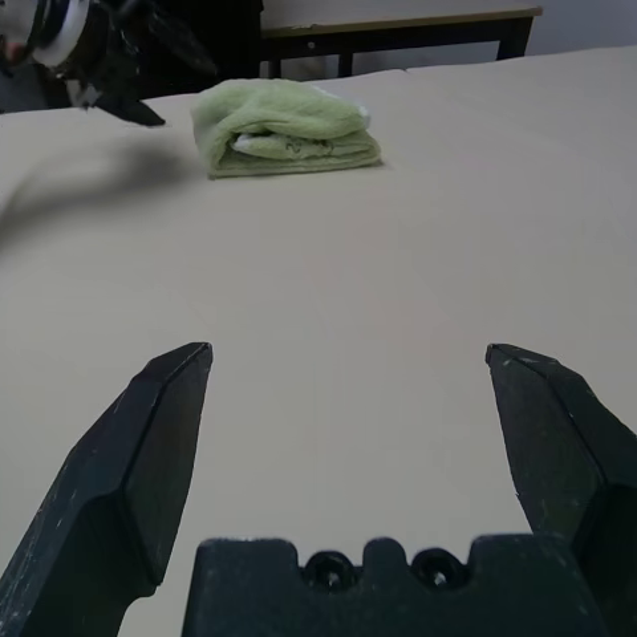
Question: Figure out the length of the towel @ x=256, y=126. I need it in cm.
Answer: 16.4 cm

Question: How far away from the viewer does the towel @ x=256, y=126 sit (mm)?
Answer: 481 mm

